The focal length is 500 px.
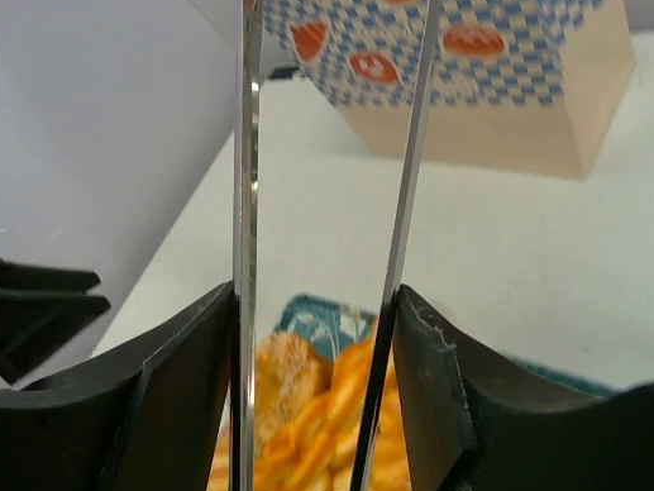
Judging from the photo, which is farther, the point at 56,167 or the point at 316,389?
the point at 56,167

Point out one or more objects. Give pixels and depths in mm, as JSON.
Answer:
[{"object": "fake bread", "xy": [300, 462], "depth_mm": 399}]

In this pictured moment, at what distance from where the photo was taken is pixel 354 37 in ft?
1.518

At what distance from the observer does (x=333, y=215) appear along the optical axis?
0.655 meters

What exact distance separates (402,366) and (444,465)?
46mm

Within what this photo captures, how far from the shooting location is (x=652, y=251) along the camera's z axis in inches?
16.16

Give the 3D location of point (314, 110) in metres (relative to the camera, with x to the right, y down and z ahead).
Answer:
(-0.020, -0.220, 0.809)

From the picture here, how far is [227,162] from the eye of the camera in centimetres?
88.3

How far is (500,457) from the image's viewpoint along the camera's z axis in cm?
5.4

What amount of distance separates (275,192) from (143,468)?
690 millimetres

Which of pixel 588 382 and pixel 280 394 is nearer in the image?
pixel 588 382

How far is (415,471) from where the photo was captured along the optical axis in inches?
4.24

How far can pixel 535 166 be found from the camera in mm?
501

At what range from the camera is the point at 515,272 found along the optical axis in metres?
0.471

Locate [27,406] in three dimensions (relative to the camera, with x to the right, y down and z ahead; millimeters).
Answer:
(-33, 18, 55)

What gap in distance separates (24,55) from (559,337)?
786 millimetres

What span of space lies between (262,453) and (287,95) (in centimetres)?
64.6

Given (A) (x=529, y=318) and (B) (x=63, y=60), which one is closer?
(A) (x=529, y=318)
